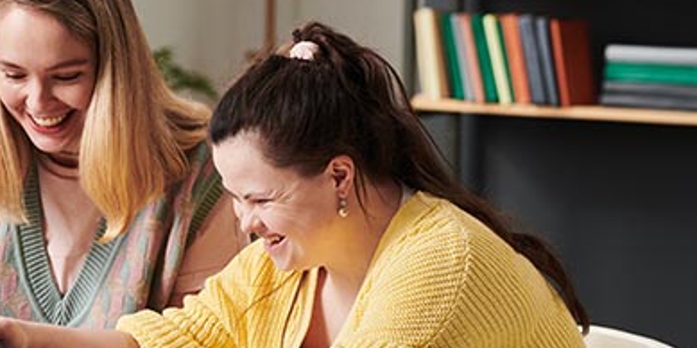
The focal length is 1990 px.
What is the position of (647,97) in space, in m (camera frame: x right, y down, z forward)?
(0.65, -0.16, 4.36)

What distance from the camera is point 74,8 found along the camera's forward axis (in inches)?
95.1

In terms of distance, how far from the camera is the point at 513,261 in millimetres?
2020

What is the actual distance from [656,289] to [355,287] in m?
2.63

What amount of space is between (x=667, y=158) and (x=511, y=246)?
8.23 ft

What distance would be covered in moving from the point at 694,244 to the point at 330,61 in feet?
8.72

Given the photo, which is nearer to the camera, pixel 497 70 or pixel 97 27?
pixel 97 27

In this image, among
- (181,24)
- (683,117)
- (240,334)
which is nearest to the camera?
(240,334)

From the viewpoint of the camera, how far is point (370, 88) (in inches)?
81.7

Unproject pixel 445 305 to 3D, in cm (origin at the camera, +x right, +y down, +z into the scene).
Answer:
(9, 13, 194)

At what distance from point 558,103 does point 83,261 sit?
81.1 inches

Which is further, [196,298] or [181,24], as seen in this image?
[181,24]

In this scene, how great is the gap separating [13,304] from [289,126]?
660mm

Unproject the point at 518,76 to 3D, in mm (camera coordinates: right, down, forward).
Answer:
(374, -215, 4415)

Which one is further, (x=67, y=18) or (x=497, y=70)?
(x=497, y=70)

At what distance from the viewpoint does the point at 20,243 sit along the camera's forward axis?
8.26 feet

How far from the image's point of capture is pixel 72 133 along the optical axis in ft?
8.09

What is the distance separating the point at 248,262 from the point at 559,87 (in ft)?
7.43

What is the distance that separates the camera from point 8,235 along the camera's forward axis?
99.1 inches

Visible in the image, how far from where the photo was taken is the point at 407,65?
14.8 ft

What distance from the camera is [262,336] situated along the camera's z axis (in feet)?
7.18

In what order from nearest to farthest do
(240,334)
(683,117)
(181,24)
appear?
(240,334), (683,117), (181,24)

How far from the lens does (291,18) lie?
649 centimetres
